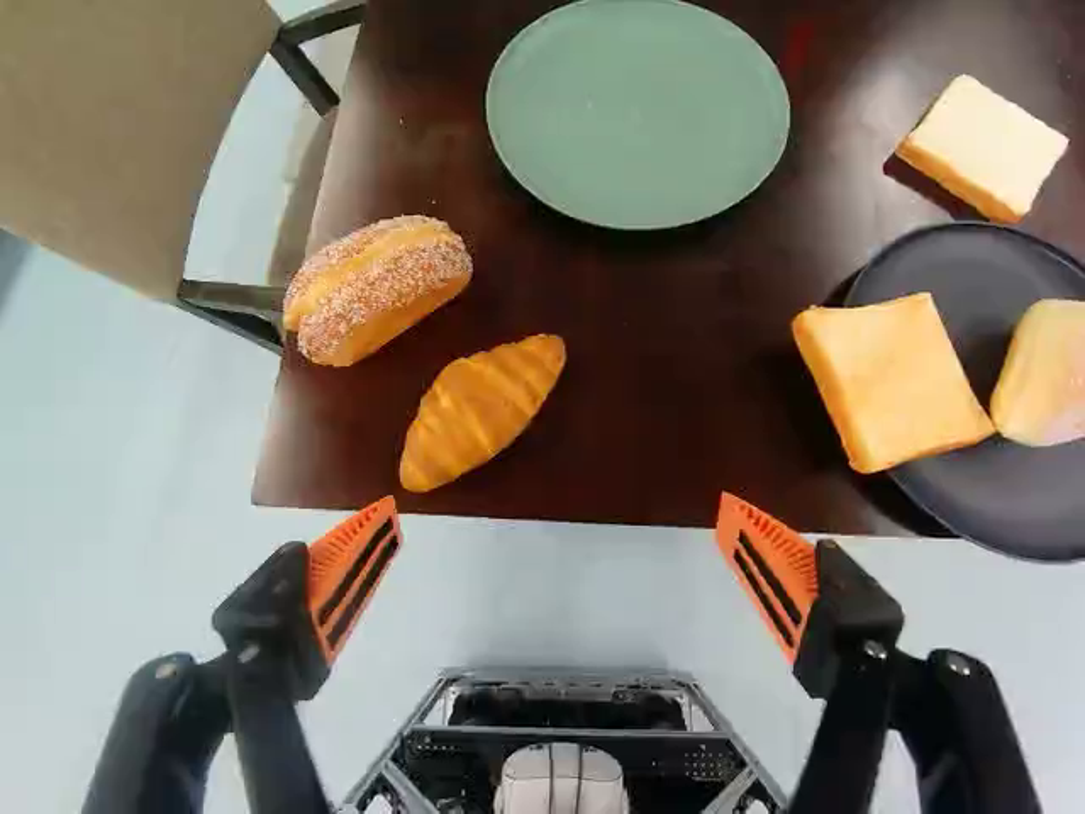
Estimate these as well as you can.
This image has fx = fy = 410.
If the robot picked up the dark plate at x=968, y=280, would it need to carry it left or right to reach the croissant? left
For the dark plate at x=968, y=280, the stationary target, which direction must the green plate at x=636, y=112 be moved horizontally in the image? right
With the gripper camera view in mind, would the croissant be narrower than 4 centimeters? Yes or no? no
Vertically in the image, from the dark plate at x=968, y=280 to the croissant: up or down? down
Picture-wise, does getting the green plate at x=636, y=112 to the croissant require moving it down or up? down
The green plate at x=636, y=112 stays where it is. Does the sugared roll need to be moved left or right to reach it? right
